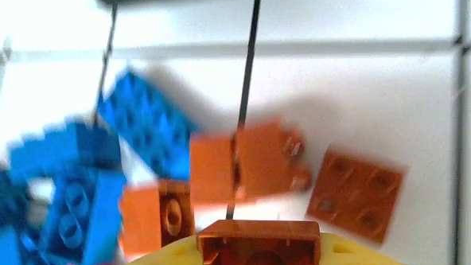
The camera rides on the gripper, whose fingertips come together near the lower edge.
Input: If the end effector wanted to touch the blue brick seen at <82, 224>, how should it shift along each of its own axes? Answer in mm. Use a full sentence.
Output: Measured from the fingertips in the gripper frame, the blue brick seen at <82, 224> lies 91 millimeters to the left, 39 millimeters down and 56 millimeters forward.
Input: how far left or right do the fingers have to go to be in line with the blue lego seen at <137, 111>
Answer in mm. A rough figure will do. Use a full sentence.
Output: Measured sideways from the fingers, the position of the blue lego seen at <137, 111> is 64 millimeters to the left.
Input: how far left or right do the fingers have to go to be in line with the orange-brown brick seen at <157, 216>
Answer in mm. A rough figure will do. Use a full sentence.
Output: Measured sideways from the fingers, the position of the orange-brown brick seen at <157, 216> is 44 millimeters to the left.
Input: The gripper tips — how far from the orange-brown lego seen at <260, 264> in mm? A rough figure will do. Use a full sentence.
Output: Measured at the fingertips, my distance to the orange-brown lego seen at <260, 264> is 25 millimeters.
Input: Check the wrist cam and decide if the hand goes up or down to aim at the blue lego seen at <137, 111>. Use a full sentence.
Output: Pointing the TCP at the blue lego seen at <137, 111> means moving it in the image up.
